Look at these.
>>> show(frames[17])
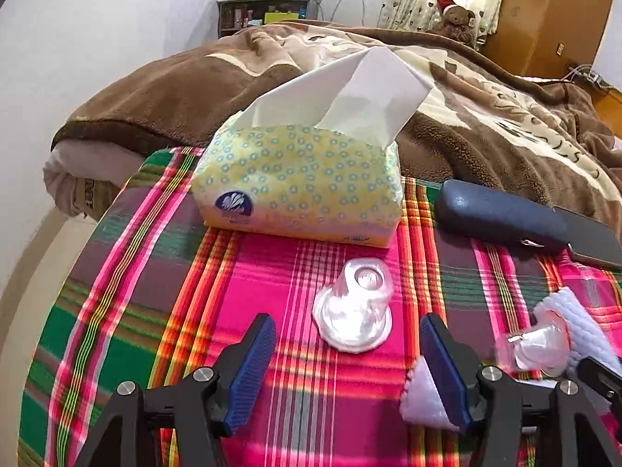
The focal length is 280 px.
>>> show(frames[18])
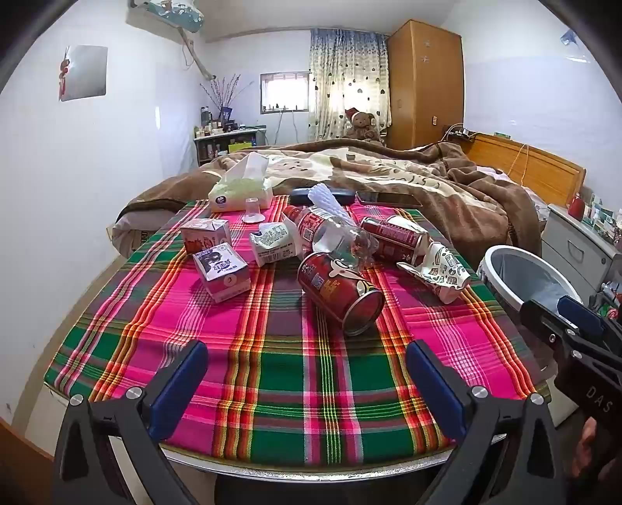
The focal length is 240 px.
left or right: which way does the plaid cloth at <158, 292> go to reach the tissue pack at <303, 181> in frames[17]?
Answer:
right
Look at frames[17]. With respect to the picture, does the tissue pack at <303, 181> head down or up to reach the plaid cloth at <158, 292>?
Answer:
down
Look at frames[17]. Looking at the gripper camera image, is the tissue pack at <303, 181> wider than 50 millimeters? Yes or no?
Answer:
yes
